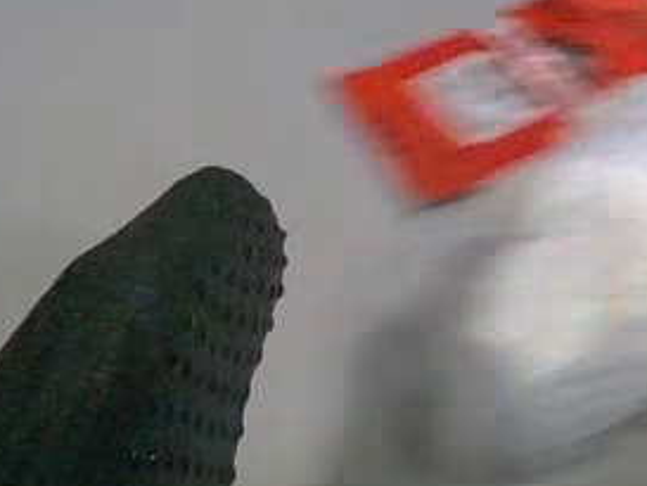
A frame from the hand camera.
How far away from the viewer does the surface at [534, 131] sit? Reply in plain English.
About 19.2cm from the camera.
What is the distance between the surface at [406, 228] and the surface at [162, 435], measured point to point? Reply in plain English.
About 10.9cm apart.
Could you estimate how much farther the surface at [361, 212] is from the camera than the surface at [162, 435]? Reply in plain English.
11.0cm, approximately.
